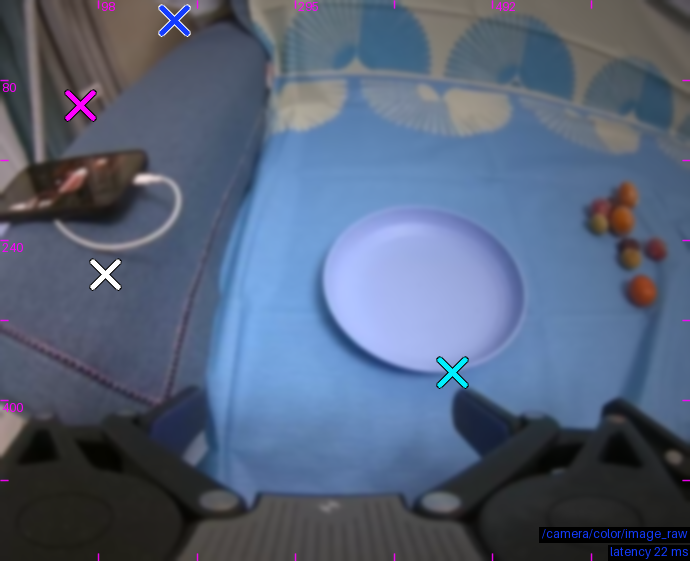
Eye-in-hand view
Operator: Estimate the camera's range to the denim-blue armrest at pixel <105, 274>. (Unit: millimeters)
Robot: 233 millimeters
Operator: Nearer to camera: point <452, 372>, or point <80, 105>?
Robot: Point <452, 372>
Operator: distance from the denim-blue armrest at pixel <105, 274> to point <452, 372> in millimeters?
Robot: 295 millimeters
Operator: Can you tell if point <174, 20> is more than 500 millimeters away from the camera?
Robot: Yes
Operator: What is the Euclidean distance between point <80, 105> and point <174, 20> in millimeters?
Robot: 317 millimeters
